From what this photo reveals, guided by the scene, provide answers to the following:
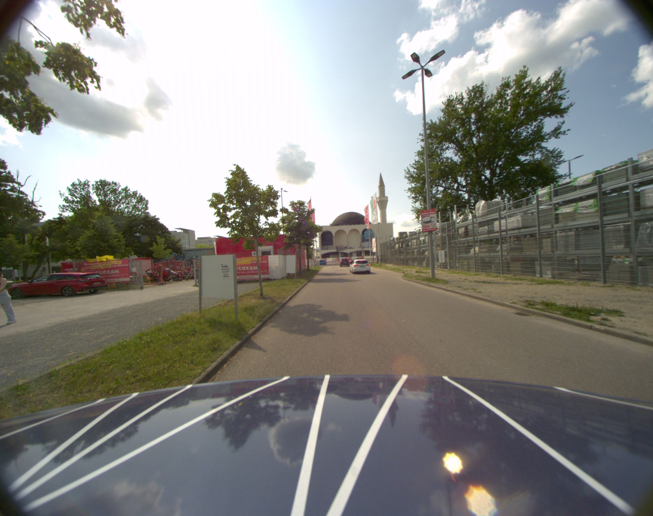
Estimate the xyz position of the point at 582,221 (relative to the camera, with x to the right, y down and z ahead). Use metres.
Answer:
(10.73, -1.63, 9.65)

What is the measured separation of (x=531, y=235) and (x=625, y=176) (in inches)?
146

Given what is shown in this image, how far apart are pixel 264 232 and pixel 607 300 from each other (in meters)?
10.8

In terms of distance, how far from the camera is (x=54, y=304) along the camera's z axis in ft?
38.4

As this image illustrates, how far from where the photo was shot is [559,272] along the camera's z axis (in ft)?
33.8

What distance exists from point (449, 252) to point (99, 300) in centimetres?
2385

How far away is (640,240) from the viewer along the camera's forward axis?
779cm

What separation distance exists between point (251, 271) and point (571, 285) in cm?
1736

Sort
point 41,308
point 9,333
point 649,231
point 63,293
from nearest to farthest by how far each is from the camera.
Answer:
point 9,333
point 649,231
point 41,308
point 63,293

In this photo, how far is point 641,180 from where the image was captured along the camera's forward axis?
301 inches

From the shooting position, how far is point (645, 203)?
25.5 feet

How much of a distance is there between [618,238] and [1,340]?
19169 mm

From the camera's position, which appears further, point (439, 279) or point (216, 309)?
point (439, 279)

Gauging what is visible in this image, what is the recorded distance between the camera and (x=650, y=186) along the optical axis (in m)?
7.10

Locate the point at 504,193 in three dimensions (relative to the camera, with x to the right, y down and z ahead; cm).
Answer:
(2252, -853, 2921)

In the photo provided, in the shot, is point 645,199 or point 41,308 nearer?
point 645,199

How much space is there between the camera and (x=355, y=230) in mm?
73253

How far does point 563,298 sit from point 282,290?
35.0 ft

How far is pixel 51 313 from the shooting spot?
9.25m

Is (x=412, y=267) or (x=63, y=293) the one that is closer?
(x=63, y=293)

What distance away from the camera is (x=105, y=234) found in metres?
20.1

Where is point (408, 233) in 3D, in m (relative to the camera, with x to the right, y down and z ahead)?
(10.94, -3.64, 31.12)

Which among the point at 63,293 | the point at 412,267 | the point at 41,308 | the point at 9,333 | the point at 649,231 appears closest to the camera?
the point at 9,333
